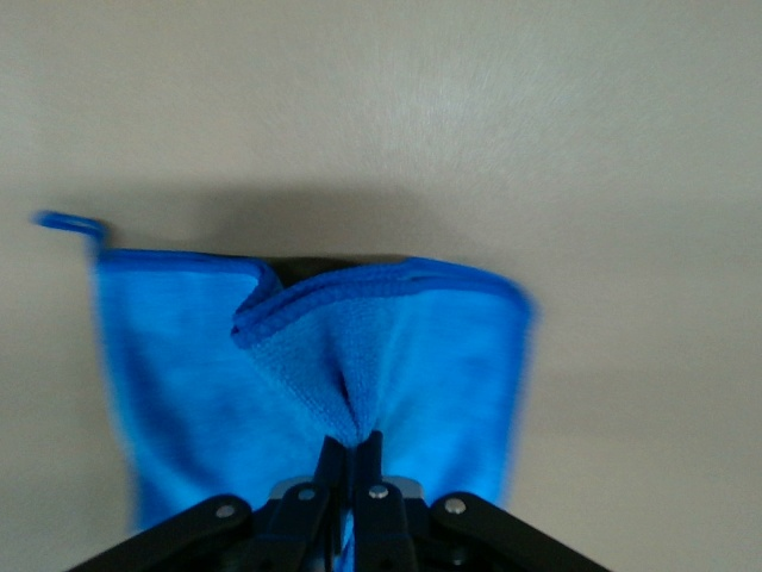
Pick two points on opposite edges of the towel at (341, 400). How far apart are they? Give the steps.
True size ≈ 18.3 cm
Opposite edges: (108, 371), (515, 422)
Size in pixels = √((515 − 108)² + (422 − 371)²) = 410 px
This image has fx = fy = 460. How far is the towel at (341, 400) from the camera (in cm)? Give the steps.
Depth = focal length × true size / size in pixels = 460 × 18.3 / 410 = 20.5 cm
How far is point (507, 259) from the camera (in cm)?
19.9
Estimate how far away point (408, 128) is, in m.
0.19
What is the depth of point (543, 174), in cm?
19.1
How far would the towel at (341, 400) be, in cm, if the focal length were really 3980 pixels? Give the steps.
Depth = focal length × true size / size in pixels = 3980 × 18.3 / 410 = 177.6 cm
